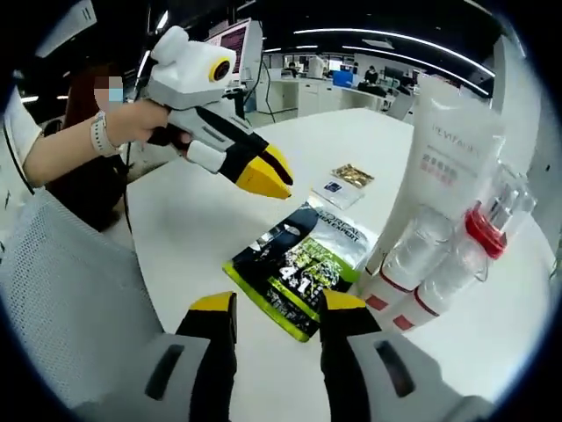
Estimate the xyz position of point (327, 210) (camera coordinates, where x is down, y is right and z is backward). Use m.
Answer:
(-0.001, 0.067, -0.252)

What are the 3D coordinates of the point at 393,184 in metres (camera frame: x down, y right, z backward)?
(-0.052, 0.219, -0.302)

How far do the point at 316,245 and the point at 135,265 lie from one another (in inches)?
9.33

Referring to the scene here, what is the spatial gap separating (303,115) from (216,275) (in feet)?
9.637

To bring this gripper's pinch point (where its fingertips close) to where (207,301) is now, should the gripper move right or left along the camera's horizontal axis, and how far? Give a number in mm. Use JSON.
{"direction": "left", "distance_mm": 51}

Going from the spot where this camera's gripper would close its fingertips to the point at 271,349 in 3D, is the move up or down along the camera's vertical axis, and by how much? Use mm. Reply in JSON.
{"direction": "down", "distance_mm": 63}

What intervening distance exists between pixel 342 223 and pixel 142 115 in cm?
26.4

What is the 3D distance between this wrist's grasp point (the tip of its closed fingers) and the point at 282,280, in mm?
51

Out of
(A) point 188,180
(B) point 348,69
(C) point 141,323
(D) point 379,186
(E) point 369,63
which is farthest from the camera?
(B) point 348,69

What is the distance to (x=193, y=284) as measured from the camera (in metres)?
0.173

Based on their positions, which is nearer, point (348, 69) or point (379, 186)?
point (379, 186)

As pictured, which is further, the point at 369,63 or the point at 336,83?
the point at 369,63

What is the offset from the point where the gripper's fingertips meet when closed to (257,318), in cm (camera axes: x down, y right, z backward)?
(4.2, -3.0, -2.1)

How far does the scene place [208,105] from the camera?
0.538 feet

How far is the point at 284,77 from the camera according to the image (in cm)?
282.2

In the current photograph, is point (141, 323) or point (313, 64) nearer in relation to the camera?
point (141, 323)

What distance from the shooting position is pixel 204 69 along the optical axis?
112mm

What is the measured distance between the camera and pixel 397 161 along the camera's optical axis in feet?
1.231

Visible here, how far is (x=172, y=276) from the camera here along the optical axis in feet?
0.584

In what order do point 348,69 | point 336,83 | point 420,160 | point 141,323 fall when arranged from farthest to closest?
point 348,69 → point 336,83 → point 141,323 → point 420,160

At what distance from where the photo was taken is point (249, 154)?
5.95 inches

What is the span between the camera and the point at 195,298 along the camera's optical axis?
16.1cm

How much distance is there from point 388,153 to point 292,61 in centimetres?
539.2

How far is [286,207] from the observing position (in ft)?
0.845

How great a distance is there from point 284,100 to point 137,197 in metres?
3.474

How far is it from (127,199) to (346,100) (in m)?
2.660

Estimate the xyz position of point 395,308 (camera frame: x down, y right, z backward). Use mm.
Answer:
(66, 80, -96)
